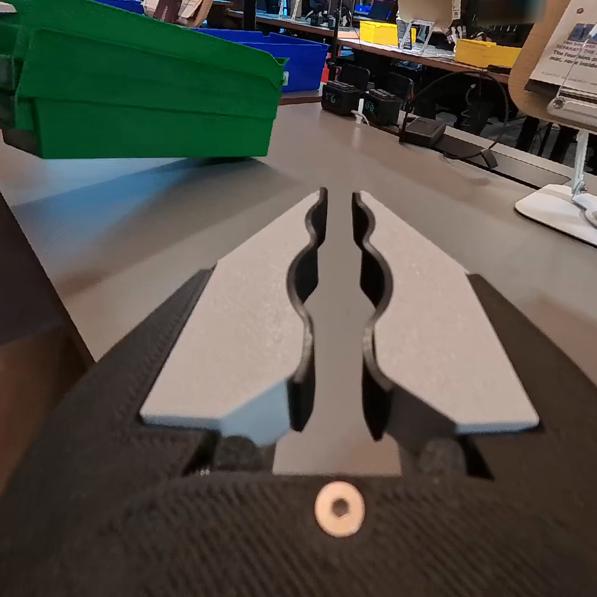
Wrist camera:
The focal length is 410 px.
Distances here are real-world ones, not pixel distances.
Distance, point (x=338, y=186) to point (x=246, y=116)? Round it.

Somewhere around 14 centimetres.

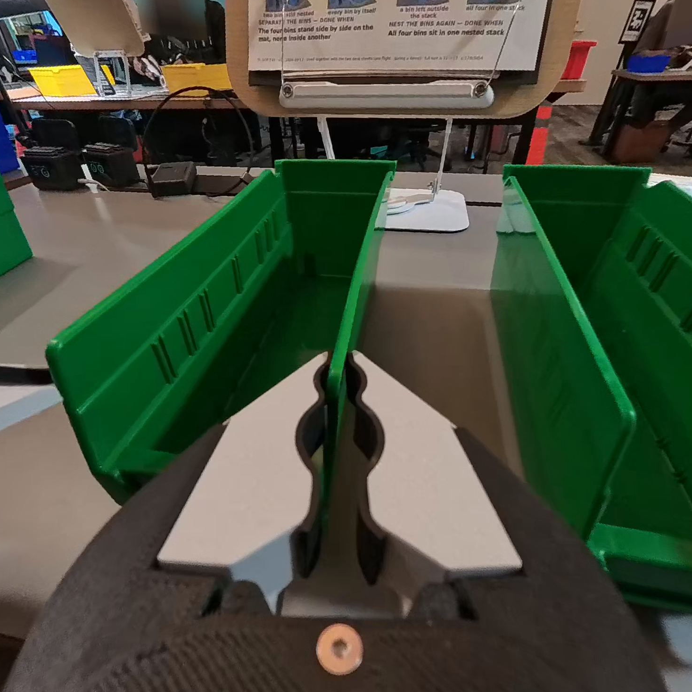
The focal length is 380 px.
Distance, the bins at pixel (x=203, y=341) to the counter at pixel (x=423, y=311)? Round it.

Somewhere around 20 centimetres.

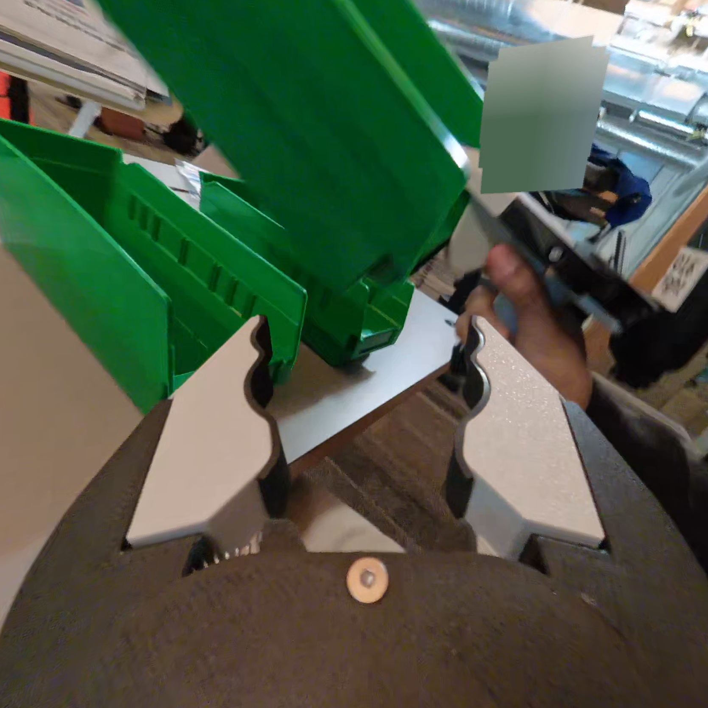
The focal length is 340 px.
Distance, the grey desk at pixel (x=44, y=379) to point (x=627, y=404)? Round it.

Somewhere around 41 centimetres.

